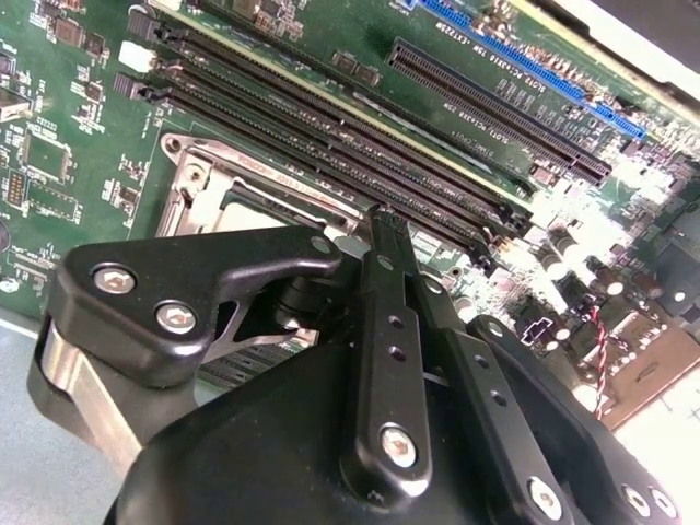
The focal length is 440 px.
Which sits closer to the camera, the spot at (421,183) or the spot at (630,489), in this frame?
the spot at (630,489)

distance camera the spot at (525,138)
No need to be exact. Don't use digits.
fifteen centimetres

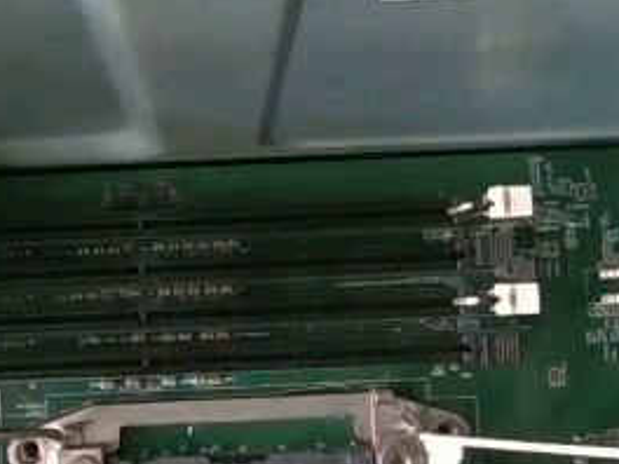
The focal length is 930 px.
Which sits closer to the camera, the spot at (449,71) or the spot at (585,415), in this frame?
the spot at (449,71)

distance camera the spot at (55,254)
No need to be exact. Don't use digits.
twenty-one centimetres

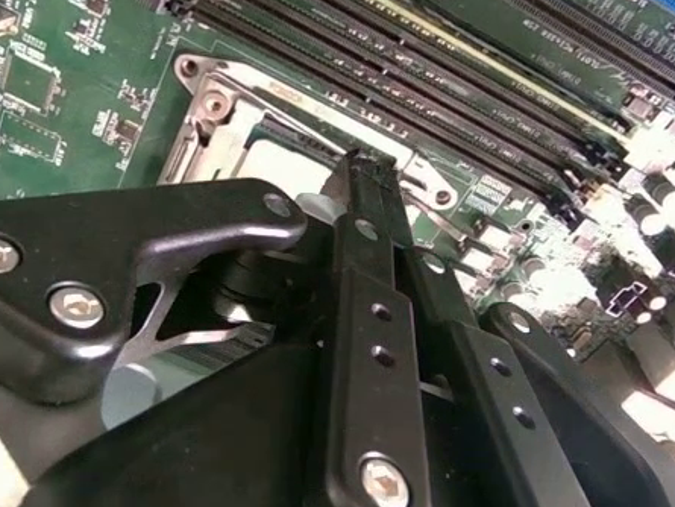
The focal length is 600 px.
Which sits closer to the camera, the spot at (87,205) or the spot at (619,116), in this frame?
the spot at (87,205)

distance camera the spot at (492,190)
No need to be exact. Don't use digits.
twenty-one centimetres

